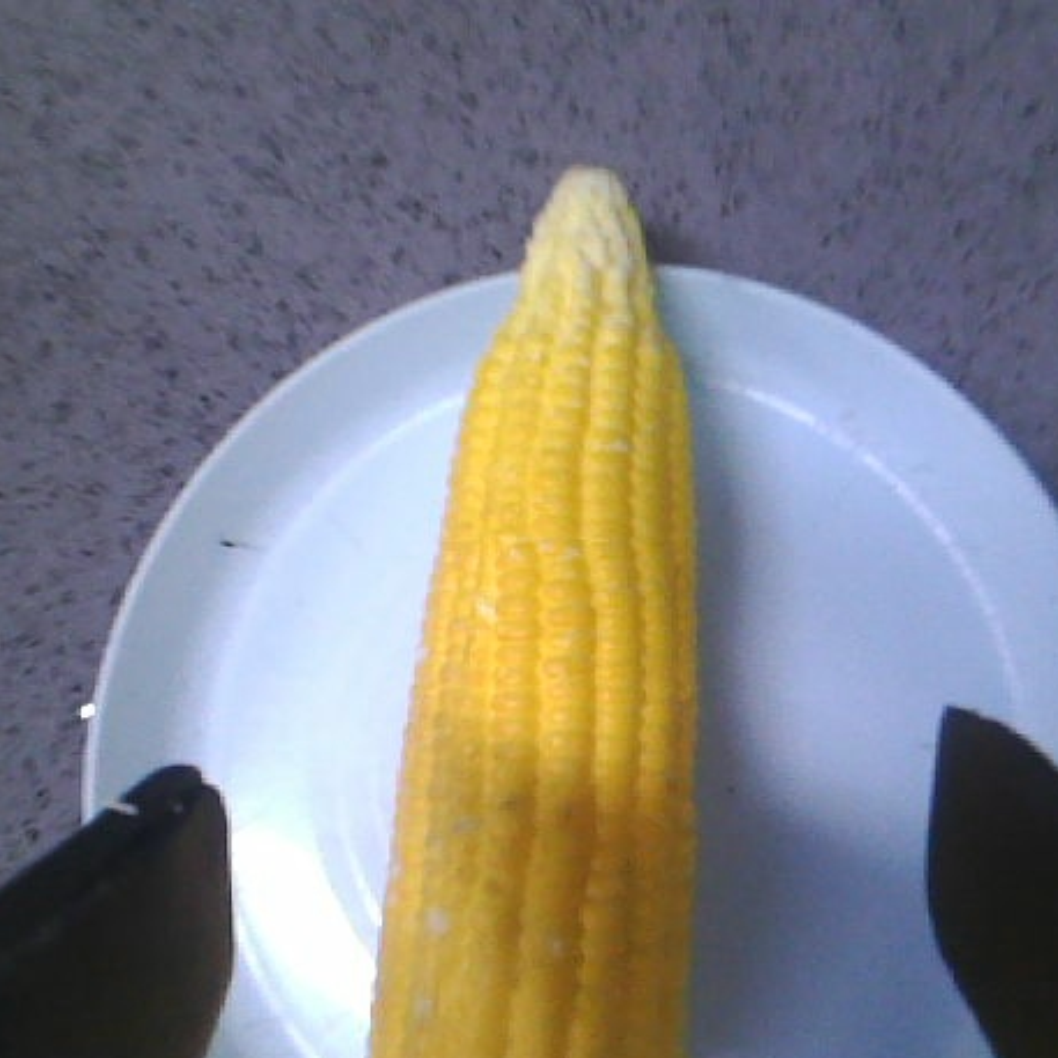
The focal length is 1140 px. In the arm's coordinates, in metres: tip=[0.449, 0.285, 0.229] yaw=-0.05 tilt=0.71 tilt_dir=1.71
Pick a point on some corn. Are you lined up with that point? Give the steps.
Corn: at (533, 971)
Where the gripper would land, going straight down: (658, 868)
Gap right in the image ≈ -0.018 m
Gap up in the image ≈ -0.014 m
Image right, in the arm's axes = (cos(yaw), sin(yaw)) = (cos(-0.05), sin(-0.05)) = (0.999, -0.050)
Image up, in the arm's axes = (-sin(yaw), cos(yaw)) = (0.050, 0.999)
Move = gap right × image right + gap up × image up = -0.018 × (0.999, -0.050) + (-0.014) × (0.050, 0.999) = (-0.019, -0.013) m
Goal = tip + move = (0.449, 0.285) + (-0.019, -0.013) = (0.430, 0.272) m
Distance to move = √((-0.019)² + (-0.013)²) = 0.023 m
Lined up (within 0.02 m)? 0.023 ≥ 0.02, so no
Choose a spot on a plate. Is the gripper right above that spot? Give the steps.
Plate: at (892, 572)
Where the gripper would land, going straight down: (658, 868)
Gap right in the image ≈ 0.043 m
Gap up in the image ≈ 0.052 m
Image right, in the arm's axes = (cos(yaw), sin(yaw)) = (cos(-0.05), sin(-0.05)) = (0.999, -0.050)
Image up, in the arm's axes = (-sin(yaw), cos(yaw)) = (0.050, 0.999)
Move = gap right × image right + gap up × image up = 0.043 × (0.999, -0.050) + 0.052 × (0.050, 0.999) = (0.046, 0.050) m
Goal = tip + move = (0.449, 0.285) + (0.046, 0.050) = (0.495, 0.335) m
Distance to move = √(0.046² + 0.050²) = 0.068 m
Lined up (within 0.02 m)? 0.068 ≥ 0.02, so no
